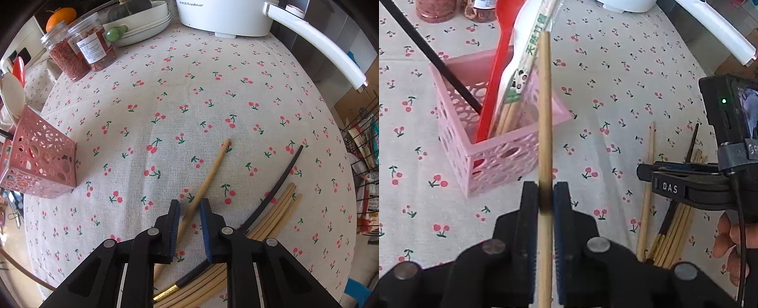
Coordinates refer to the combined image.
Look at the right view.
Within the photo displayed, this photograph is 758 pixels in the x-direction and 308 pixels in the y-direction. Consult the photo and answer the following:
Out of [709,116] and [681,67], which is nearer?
[709,116]

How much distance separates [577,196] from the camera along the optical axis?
282 mm

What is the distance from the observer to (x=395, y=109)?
0.805 ft

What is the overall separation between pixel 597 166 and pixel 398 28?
297 millimetres

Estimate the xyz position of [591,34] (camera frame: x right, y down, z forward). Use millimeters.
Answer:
(38, -183, 411)

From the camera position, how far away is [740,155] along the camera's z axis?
173 millimetres

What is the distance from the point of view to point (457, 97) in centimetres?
21.3

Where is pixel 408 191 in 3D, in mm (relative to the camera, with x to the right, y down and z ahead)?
(-139, 36, 221)

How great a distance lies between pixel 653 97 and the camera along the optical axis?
1.296 ft

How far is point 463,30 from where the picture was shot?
0.322 m

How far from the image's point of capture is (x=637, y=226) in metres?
0.288

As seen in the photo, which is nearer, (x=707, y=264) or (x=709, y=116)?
(x=709, y=116)

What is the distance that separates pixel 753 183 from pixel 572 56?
288 mm

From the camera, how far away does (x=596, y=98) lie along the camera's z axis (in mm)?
353

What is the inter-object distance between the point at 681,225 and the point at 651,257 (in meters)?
0.058

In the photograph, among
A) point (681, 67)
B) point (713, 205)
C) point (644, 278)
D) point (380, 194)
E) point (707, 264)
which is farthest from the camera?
point (681, 67)

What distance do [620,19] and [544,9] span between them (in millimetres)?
344

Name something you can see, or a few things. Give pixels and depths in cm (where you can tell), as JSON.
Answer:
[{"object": "red spoon", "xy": [507, 32], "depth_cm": 19.4}, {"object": "pink perforated basket", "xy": [500, 153]}, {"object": "black chopstick", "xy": [396, 14], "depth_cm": 12.6}, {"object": "wooden chopstick", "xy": [544, 124], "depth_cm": 13.5}]
